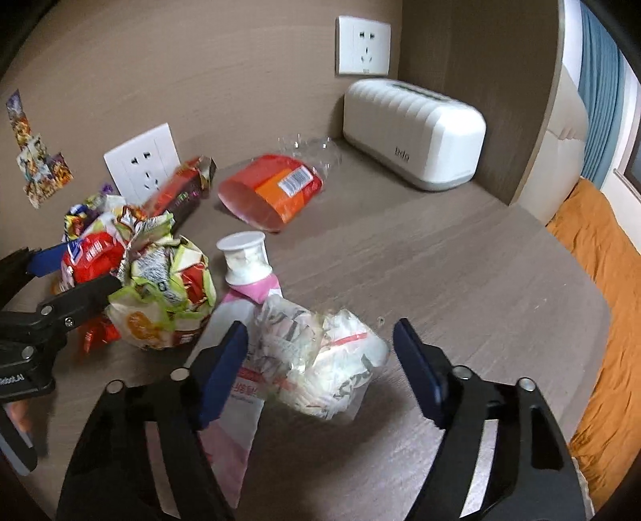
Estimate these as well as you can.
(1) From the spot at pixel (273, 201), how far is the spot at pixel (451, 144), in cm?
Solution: 17.5
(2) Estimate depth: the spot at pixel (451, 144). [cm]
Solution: 19.1
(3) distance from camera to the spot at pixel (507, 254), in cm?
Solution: 18.1
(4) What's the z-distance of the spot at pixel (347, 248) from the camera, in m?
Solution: 0.188
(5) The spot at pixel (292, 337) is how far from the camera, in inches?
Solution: 4.0
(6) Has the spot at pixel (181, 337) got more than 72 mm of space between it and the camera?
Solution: Yes.
